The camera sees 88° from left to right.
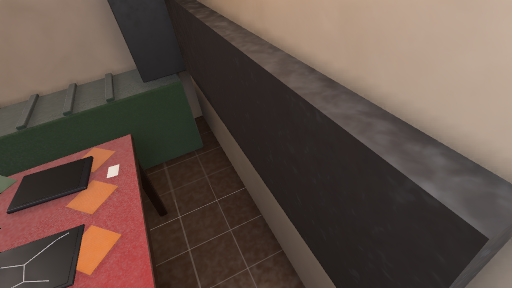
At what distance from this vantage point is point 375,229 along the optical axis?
1.511 feet

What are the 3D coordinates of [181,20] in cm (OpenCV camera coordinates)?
(-41.3, -68.4, 146.8)

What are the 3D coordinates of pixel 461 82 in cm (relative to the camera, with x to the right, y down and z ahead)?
(25.4, -7.6, 32.8)

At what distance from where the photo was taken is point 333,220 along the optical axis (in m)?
0.607

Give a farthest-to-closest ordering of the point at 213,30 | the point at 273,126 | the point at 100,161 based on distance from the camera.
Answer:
the point at 100,161 > the point at 213,30 > the point at 273,126

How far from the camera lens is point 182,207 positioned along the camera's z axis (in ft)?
6.776

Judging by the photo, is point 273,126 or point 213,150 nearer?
point 273,126

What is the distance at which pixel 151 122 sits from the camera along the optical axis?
87.24 inches

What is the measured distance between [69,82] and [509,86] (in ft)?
9.200

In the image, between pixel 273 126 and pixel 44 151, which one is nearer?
pixel 273 126

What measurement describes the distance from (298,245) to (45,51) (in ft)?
7.864

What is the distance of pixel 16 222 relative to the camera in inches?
47.48

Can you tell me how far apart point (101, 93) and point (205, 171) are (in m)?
1.051

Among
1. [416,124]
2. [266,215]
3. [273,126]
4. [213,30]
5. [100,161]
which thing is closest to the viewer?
[416,124]

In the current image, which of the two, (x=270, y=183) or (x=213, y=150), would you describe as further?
(x=213, y=150)

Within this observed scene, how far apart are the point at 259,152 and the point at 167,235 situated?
1.274 meters

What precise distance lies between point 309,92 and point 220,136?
1.891 metres

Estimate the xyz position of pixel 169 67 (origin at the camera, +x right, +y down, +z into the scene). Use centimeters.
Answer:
(-67.0, -59.3, 205.2)

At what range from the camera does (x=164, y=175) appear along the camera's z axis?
236.5 centimetres

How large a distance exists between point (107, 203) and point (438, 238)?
1286 millimetres

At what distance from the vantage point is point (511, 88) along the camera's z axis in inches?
11.17

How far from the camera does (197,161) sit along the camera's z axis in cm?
245.1

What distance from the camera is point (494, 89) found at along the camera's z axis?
29.9 cm
